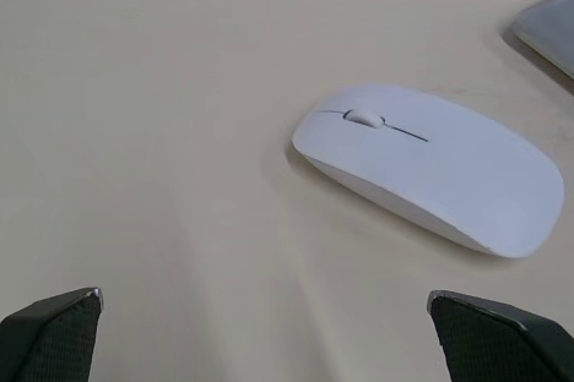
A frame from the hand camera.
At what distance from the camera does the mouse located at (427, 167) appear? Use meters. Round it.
About 0.20 meters from the camera.
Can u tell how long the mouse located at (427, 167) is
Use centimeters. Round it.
close to 11 centimeters
